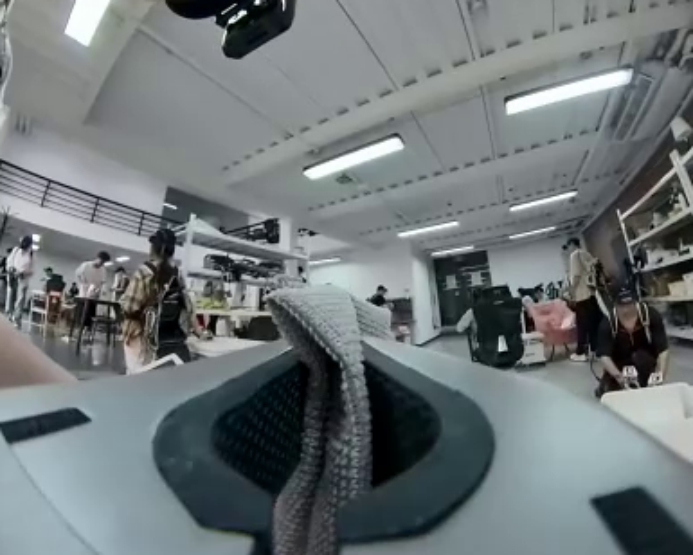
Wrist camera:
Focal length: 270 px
Input: What distance separates the spot at (283, 72) from the camera?
Output: 1.85 meters
Input: nearer the camera? the spot at (281, 62) or the spot at (540, 182)
Output: The spot at (281, 62)
Input: how far is the spot at (281, 62) from the spot at (283, 72) in real life
Output: 0.13 meters
Input: What's the spatial distance between the spot at (413, 175) and the spot at (476, 81)?
Output: 2.12 meters
Input: What's the range from the camera to the spot at (582, 119)?
Output: 2.47 meters
Input: Tell me the distance from the viewpoint to the spot at (413, 175).
Output: 3.93 meters
